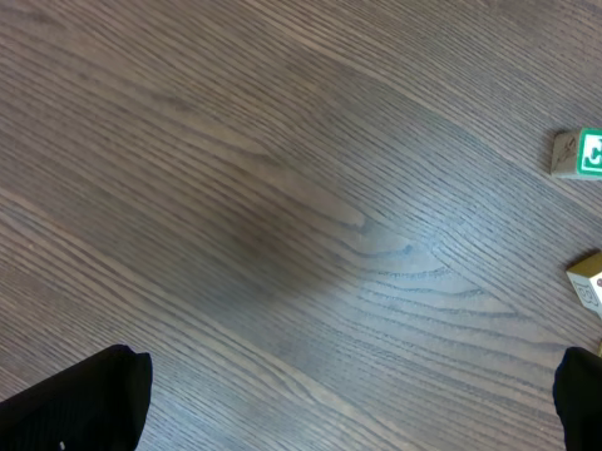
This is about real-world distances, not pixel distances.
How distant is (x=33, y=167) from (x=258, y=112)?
0.167m

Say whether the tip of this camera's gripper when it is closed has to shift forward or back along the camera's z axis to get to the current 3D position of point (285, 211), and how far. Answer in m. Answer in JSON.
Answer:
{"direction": "forward", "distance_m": 0.202}

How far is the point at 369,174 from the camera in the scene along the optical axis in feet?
0.956

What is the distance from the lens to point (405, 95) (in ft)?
0.940

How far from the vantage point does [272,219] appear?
298 mm

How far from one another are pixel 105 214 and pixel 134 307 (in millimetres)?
70

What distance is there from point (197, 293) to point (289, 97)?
0.515ft

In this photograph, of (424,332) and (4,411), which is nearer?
(4,411)

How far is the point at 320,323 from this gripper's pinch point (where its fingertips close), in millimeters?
209

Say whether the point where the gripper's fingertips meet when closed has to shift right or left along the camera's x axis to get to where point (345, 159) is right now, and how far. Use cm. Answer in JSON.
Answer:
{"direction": "right", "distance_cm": 2.5}

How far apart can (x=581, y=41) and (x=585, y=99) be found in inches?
1.64

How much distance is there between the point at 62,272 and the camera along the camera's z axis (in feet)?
1.020

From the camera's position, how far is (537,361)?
0.290 meters

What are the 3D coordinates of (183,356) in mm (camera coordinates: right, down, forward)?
(-86, 97, 308)

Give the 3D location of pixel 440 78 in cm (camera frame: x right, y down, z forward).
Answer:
(10.1, -10.6, 28.4)

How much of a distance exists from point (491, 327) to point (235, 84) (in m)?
0.258

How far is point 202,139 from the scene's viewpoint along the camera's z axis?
0.979 feet

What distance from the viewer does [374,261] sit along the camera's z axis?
11.59 inches

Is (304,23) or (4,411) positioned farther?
(304,23)

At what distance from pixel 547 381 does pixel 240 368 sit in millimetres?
232

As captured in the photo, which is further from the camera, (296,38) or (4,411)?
(296,38)

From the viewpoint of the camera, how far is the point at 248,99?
0.967ft

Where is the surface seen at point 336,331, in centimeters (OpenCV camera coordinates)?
(2.7, 7.8, 29.9)

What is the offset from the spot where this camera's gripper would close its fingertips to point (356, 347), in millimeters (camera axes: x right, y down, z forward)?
(34, 57, 204)

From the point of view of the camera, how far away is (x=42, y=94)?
0.305 metres
